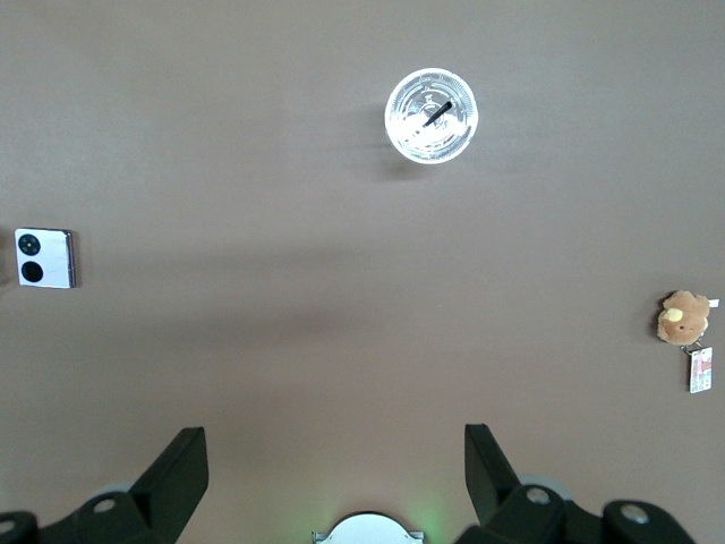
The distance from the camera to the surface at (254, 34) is 0.572 meters.
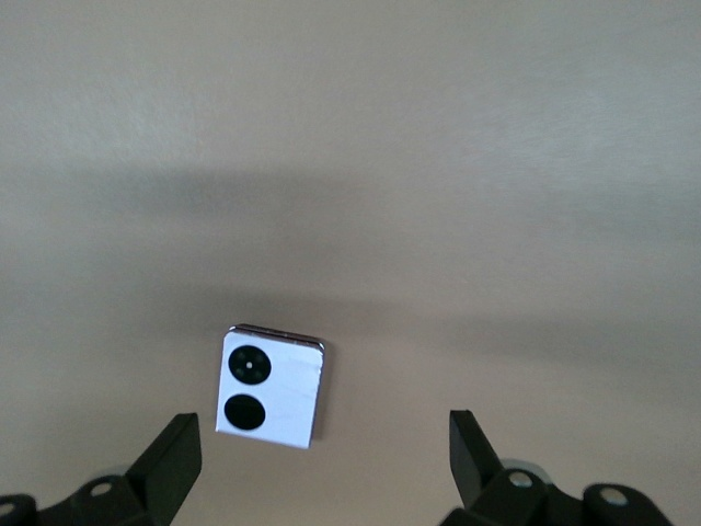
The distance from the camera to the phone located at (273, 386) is 0.304 meters.
